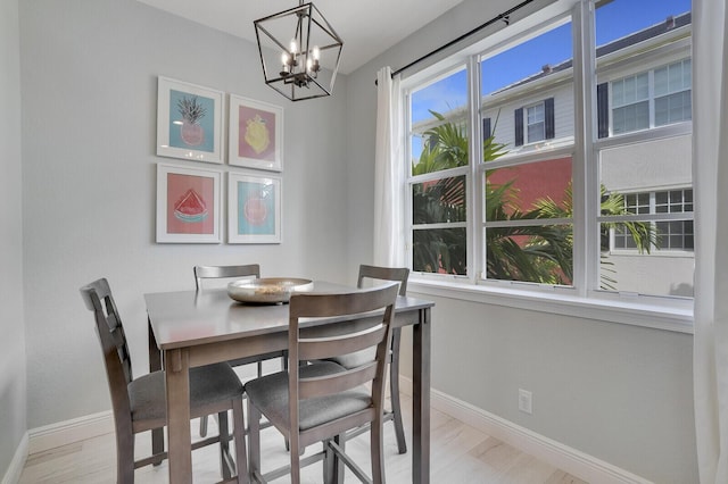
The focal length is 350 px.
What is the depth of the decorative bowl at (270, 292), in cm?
154.2
